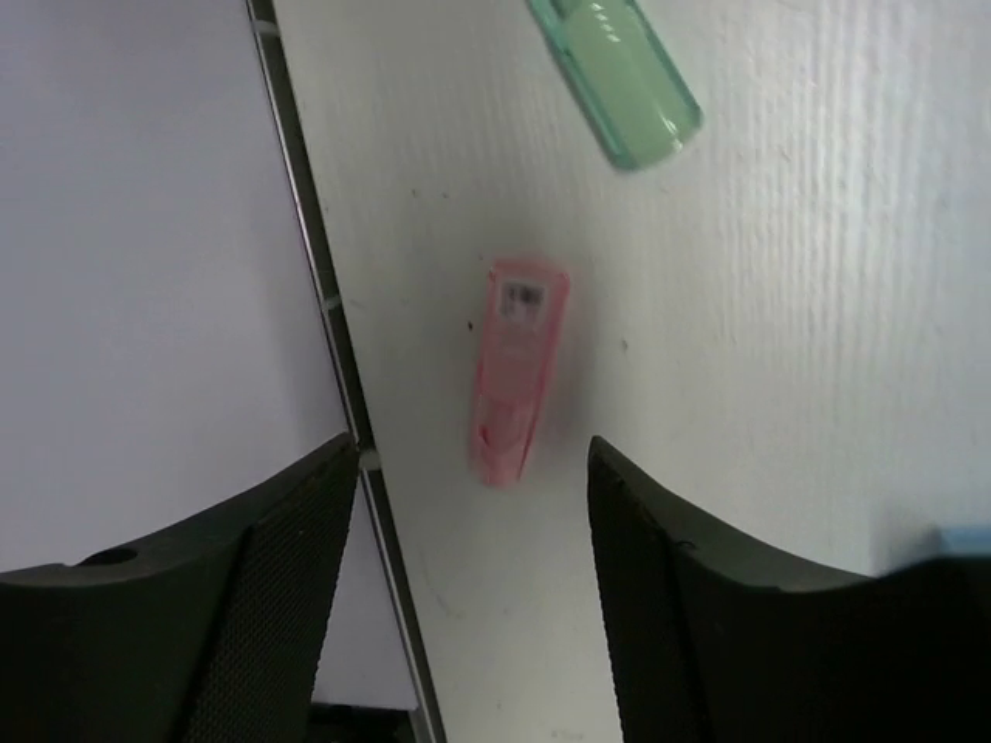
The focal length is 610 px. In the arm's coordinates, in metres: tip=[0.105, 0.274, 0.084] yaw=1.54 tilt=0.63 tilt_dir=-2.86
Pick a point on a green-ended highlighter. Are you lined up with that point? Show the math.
Green-ended highlighter: at (641, 109)
Going straight down, the gripper lands at: (516, 378)
Gap right in the image ~ 0.035 m
Gap up in the image ~ 0.084 m
Image right, in the arm's axes = (cos(yaw), sin(yaw)) = (cos(1.54), sin(1.54)) = (0.031, 1.000)
Image up, in the arm's axes = (-sin(yaw), cos(yaw)) = (-1.000, 0.031)
Move = gap right * image right + gap up * image up = 0.035 * (0.031, 1.000) + 0.084 * (-1.000, 0.031) = (-0.083, 0.038) m
New position = tip + move = (0.105, 0.274) + (-0.083, 0.038) = (0.022, 0.312) m
Length of the move = sqrt((-0.083)**2 + 0.038**2) = 0.091 m
Lined up (within 0.02 m)? 0.091 >= 0.02, so no
